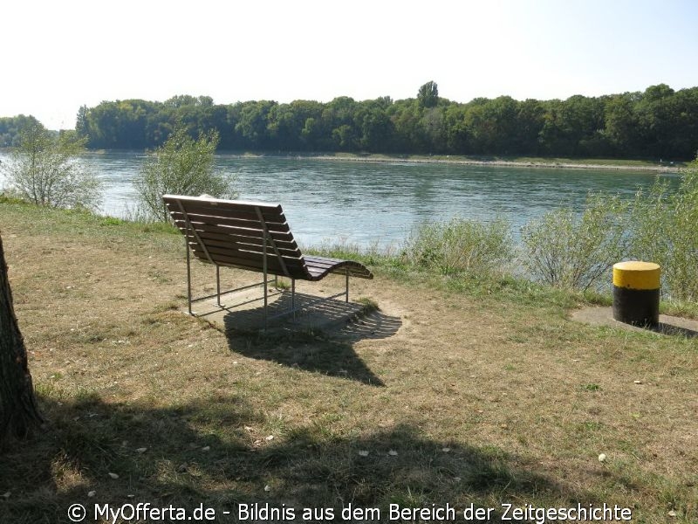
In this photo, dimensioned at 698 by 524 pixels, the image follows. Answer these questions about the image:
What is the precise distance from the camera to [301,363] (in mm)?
5230

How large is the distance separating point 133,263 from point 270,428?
5.86 m

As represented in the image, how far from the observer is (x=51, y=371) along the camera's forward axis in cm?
491

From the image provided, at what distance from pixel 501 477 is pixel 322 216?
1183 inches

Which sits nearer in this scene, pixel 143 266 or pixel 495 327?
pixel 495 327

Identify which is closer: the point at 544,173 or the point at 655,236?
the point at 655,236

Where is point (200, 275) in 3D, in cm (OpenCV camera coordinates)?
(-189, 17, 843)

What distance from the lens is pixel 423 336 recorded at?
6.16 metres

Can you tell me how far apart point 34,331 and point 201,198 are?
1.87m

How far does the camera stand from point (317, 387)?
15.4 ft

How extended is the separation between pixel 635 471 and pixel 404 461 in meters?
1.22

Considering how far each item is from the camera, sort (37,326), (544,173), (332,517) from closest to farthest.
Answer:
1. (332,517)
2. (37,326)
3. (544,173)

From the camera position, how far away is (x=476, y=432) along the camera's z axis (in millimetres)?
3965

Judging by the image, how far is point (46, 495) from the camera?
3.08m

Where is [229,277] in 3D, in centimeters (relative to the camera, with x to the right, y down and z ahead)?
(-153, 20, 849)

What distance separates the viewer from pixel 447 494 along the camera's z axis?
125 inches

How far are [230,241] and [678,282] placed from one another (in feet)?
44.0

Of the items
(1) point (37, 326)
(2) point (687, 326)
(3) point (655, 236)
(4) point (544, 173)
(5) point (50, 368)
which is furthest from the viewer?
(4) point (544, 173)

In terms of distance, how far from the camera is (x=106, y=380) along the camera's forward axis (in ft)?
15.6

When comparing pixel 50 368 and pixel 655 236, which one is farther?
pixel 655 236

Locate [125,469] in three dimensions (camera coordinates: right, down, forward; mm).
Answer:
(-1136, 1052, 3371)

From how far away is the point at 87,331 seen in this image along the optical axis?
5914mm

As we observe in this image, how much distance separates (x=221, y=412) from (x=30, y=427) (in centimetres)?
108
